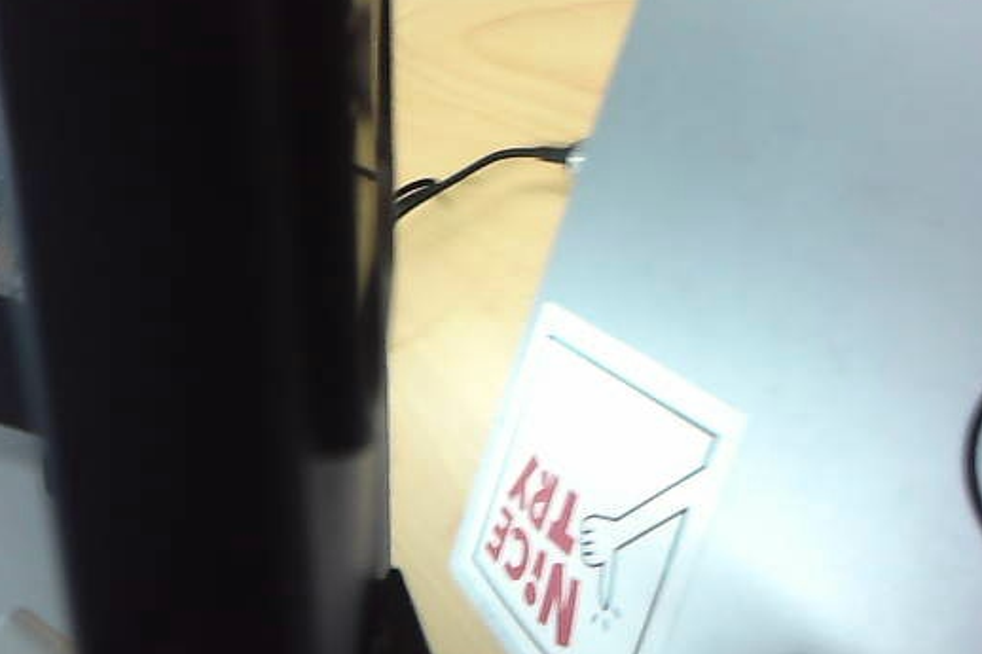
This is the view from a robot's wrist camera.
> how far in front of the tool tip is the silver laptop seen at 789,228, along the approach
Something like 4.1 inches.
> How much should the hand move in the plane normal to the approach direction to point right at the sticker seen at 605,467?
Go 2.1 inches right and 3.1 inches down.
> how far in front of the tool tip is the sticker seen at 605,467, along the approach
Something like 4.1 inches.
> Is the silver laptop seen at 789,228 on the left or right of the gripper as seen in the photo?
Right, I think.
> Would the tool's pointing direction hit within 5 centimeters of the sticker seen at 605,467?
No.
